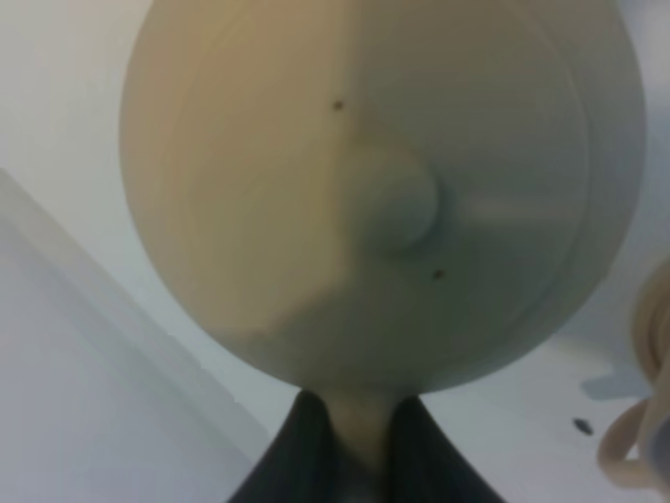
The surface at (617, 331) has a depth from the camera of 18.9 cm.
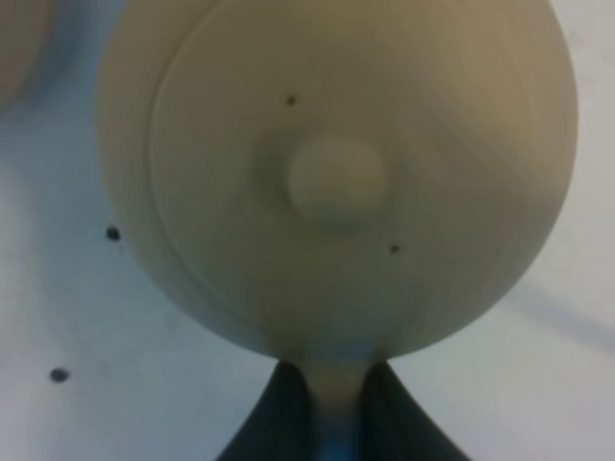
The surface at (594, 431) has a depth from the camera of 21.4 cm.
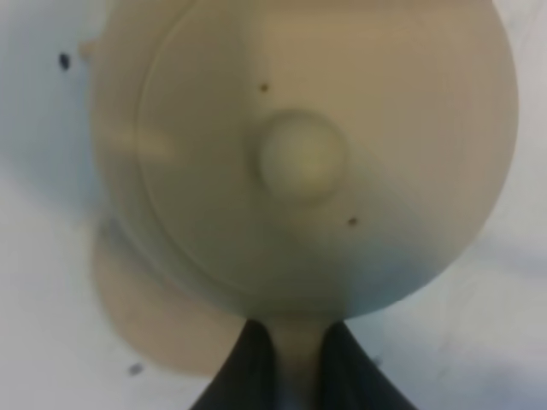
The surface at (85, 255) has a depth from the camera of 30.0 cm.
